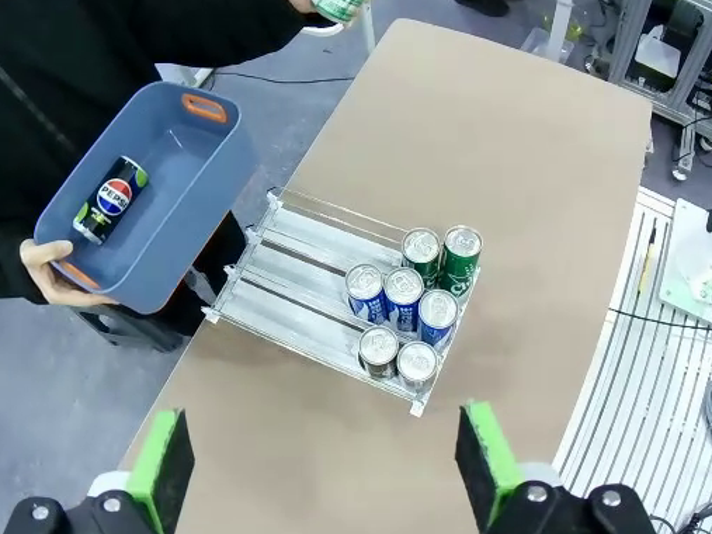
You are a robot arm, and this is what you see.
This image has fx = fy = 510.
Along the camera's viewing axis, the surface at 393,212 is 0.854m out.
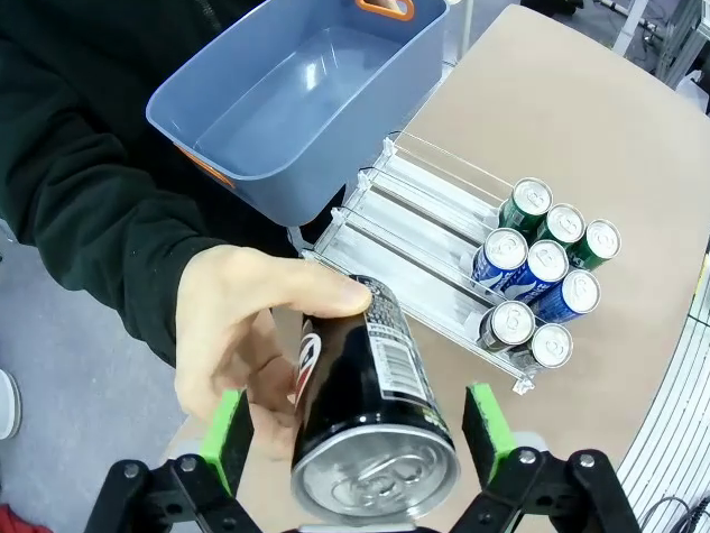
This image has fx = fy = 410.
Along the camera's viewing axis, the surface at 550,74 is 0.679m out.
